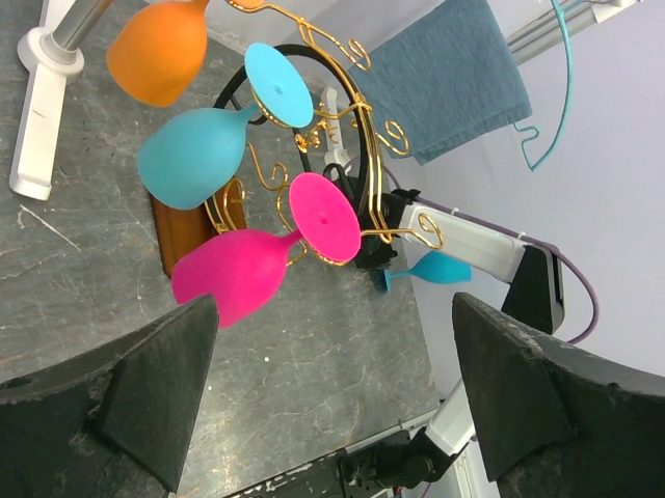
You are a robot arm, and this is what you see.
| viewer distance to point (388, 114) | 26.4 inches |
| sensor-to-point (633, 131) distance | 29.2 inches |
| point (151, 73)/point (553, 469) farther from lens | point (151, 73) |
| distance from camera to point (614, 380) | 2.8 inches |
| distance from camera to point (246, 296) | 13.7 inches |
